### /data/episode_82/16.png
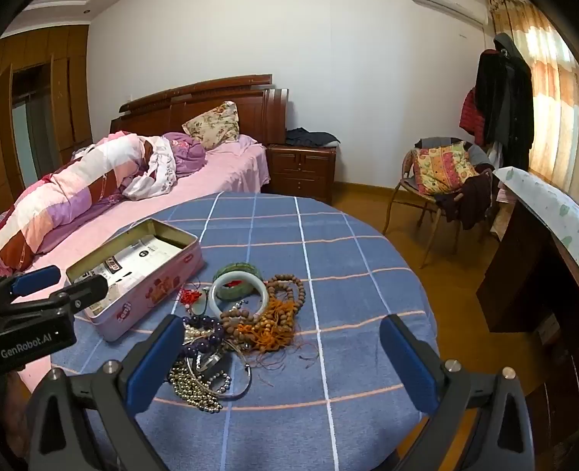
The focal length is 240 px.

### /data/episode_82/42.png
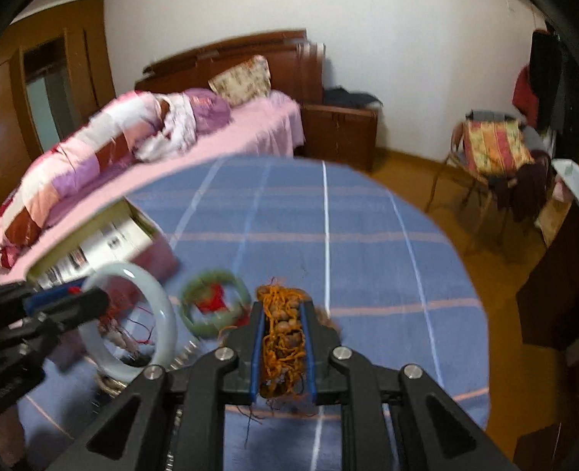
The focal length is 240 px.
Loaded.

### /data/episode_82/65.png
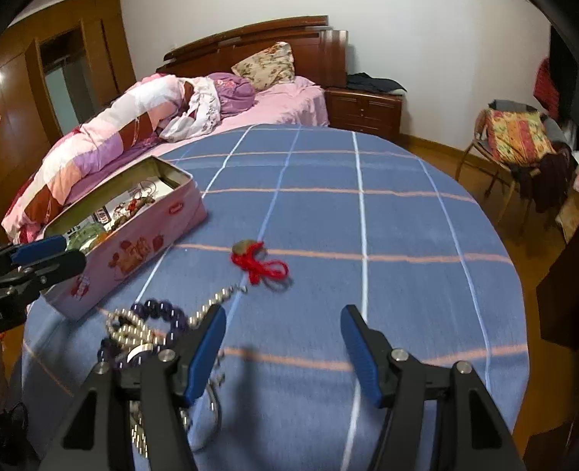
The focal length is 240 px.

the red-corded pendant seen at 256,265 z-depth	18 centimeters.
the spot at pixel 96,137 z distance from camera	65 centimeters.
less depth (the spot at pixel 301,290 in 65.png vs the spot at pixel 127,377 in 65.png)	The spot at pixel 127,377 in 65.png.
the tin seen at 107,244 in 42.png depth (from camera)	26 centimeters.
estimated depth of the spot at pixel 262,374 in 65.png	12 centimeters.
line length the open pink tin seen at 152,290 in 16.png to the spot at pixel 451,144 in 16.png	174 centimeters.
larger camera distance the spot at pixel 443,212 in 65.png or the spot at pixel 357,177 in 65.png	The spot at pixel 357,177 in 65.png.
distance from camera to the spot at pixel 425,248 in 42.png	23 centimeters.
